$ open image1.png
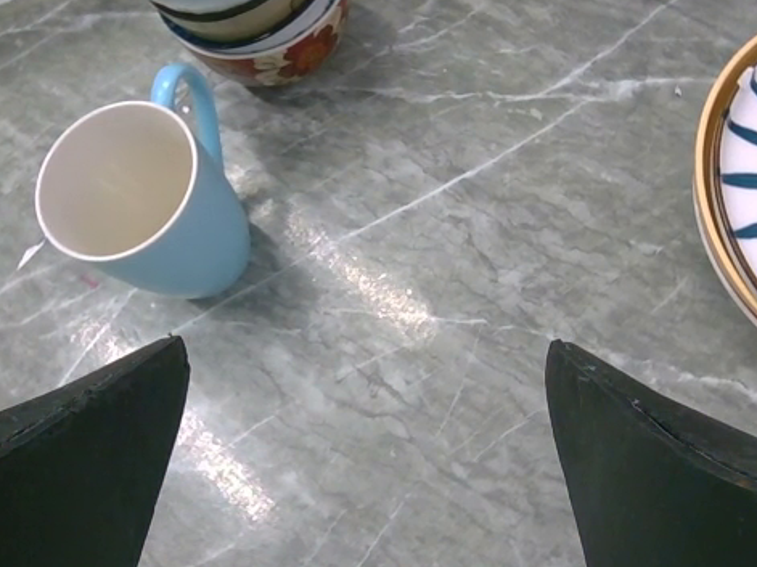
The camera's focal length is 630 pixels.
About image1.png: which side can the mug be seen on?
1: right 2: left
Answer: 2
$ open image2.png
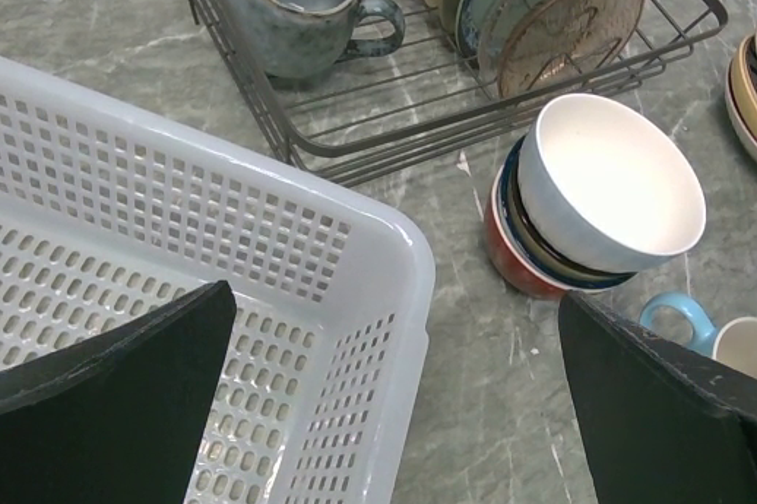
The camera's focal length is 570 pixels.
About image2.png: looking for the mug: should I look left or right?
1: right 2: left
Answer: 1
